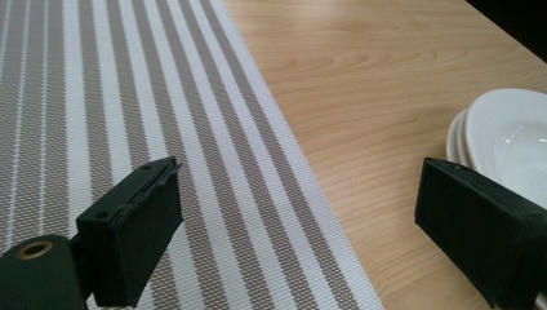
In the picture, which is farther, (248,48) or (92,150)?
(248,48)

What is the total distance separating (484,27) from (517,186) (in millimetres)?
367

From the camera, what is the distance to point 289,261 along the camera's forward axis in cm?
16.4

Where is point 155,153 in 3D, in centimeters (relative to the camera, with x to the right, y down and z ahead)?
(-7.8, -0.1, 18.3)

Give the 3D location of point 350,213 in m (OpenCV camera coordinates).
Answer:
(0.053, 0.040, 0.193)

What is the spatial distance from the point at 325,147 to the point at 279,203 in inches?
2.57

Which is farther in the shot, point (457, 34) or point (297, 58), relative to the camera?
point (457, 34)

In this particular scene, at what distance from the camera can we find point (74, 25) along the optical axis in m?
0.233

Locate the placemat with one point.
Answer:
[129,96]

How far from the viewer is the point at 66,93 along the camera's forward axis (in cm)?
19.3

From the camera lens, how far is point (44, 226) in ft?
0.471

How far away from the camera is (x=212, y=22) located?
11.15 inches

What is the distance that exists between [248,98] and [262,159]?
6.1cm

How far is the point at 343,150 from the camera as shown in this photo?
0.225m

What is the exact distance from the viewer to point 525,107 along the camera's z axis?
0.234 metres

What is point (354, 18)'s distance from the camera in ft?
1.196

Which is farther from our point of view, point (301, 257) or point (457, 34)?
point (457, 34)

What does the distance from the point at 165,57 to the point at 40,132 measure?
10.8 centimetres

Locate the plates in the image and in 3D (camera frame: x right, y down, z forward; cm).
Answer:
(510, 136), at (19.2, -1.5, 22.5)
